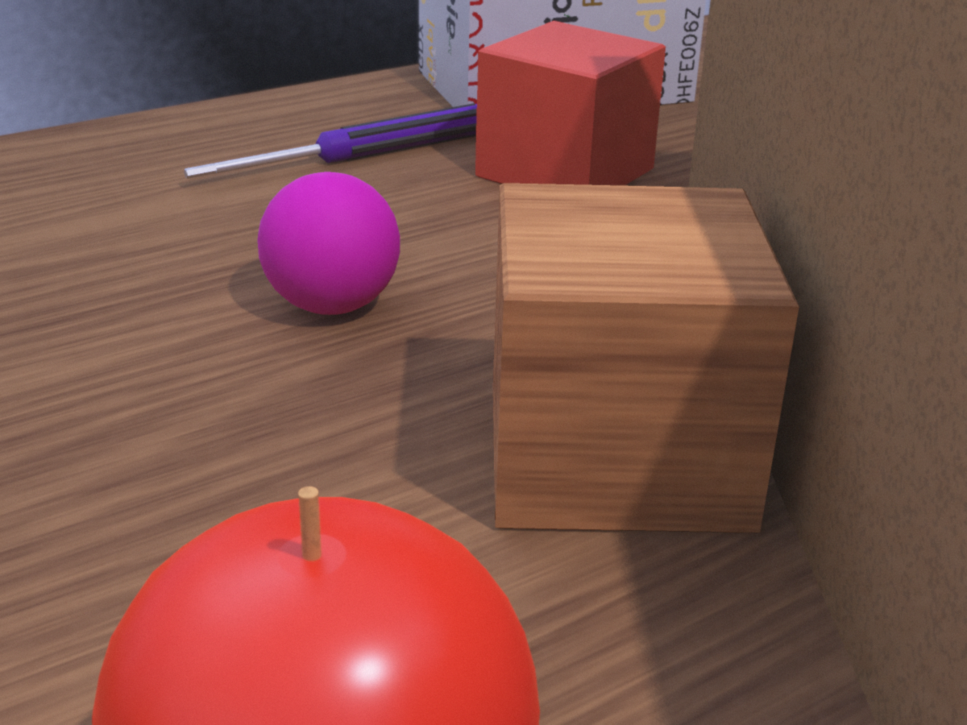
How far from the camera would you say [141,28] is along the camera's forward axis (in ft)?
8.986

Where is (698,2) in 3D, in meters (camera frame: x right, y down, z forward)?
(0.082, -0.137, 0.477)

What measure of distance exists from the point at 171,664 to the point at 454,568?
0.039 metres

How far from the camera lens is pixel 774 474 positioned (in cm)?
27.9

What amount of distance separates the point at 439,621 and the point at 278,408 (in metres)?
0.147

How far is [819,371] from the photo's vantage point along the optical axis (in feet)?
0.812

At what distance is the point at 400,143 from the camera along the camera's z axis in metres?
0.440

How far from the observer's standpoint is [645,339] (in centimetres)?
23.8

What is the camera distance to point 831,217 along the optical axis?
240mm

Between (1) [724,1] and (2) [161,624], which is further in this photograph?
(1) [724,1]

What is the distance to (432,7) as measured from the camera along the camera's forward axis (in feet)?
1.614

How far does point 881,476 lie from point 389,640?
0.330 ft

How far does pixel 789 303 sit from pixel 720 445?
0.109 ft

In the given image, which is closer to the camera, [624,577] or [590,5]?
[624,577]

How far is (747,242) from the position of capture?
0.838 feet

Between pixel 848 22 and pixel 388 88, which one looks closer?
pixel 848 22

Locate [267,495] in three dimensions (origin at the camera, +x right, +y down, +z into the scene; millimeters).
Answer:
(-46, 29, 269)

